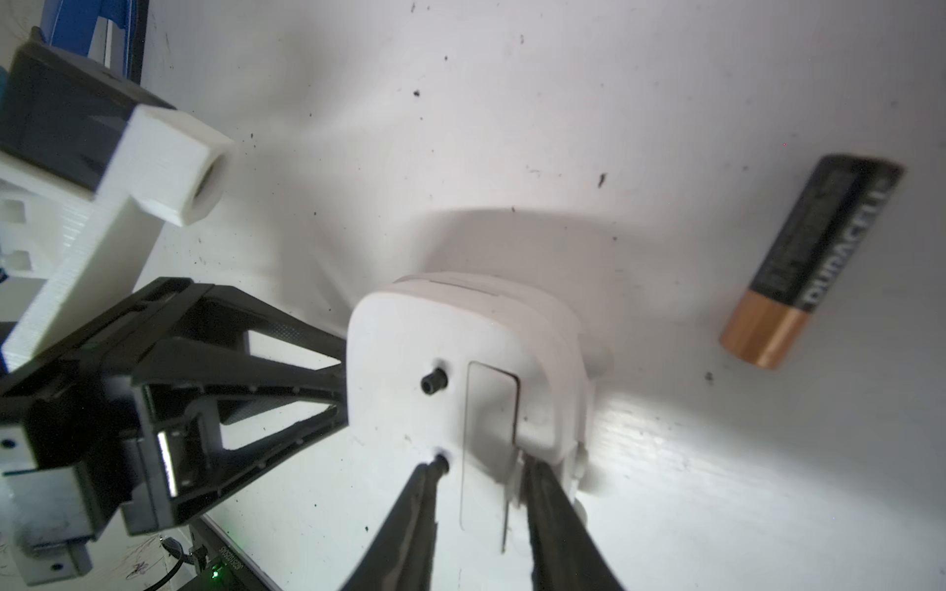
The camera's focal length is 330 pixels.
Input: Per the end effector's camera, does it need to go up or down to point at the black-and-copper battery at (849, 187)?
Output: up
Input: Quick one: is the black-and-copper battery at (849, 187) leftward of the tool tip? Answer yes or no.
Output: no
Input: how much further does the gripper need to advance to be level with the black-and-copper battery at (849, 187)
I need it in m. Number only.
Output: 0.010
